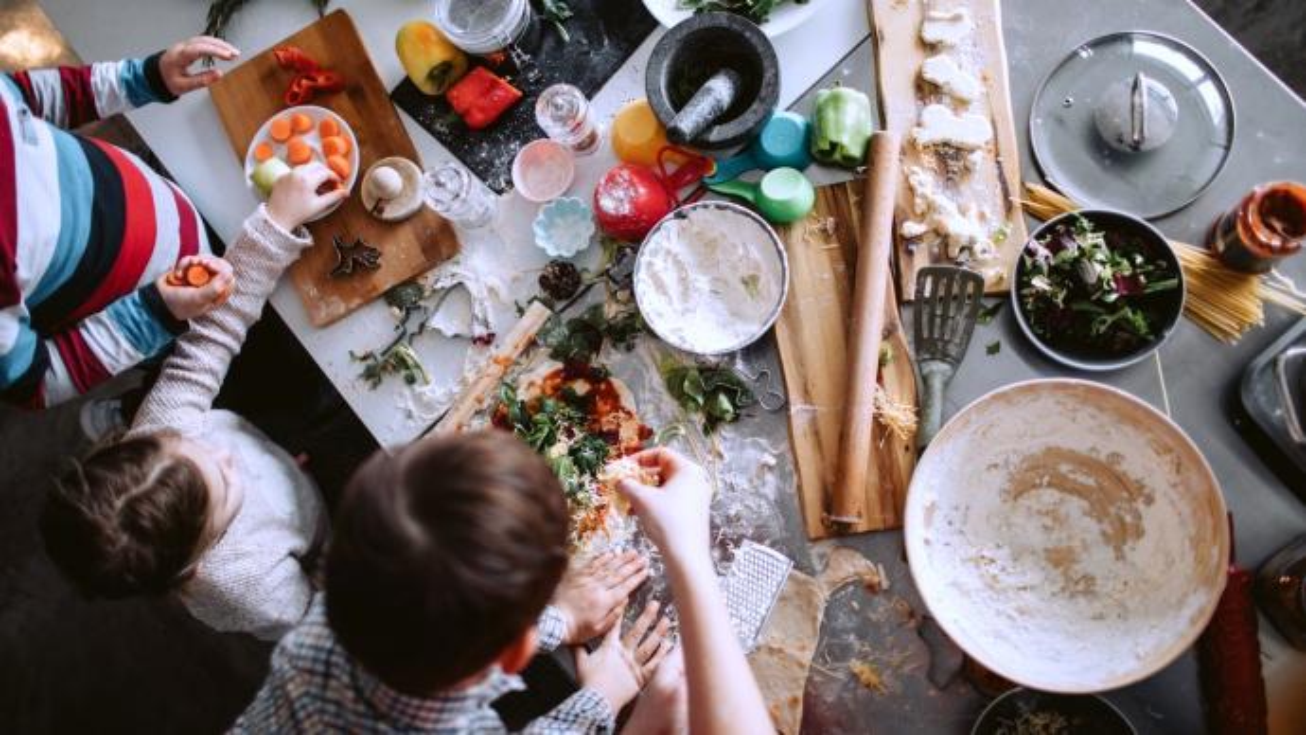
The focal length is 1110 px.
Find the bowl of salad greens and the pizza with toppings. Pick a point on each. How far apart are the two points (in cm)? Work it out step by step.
Bowl of salad greens: at (1096, 290), depth ≈ 113.0 cm
Pizza with toppings: at (580, 444), depth ≈ 122.5 cm
Offset across the image ≈ 55.9 cm
Depth offset = 122.5 - 113.0 = 9.5 cm
Total distance = √(offset across the image² + depth offset²) = √(55.9² + 9.5²) = 56.7 cm
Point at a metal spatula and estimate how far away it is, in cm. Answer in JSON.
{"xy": [941, 334], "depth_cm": 116.8}
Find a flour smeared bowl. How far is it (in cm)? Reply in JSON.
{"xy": [1068, 537], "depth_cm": 113.0}
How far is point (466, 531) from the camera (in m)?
0.870
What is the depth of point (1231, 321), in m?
1.139
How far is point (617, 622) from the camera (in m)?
1.187
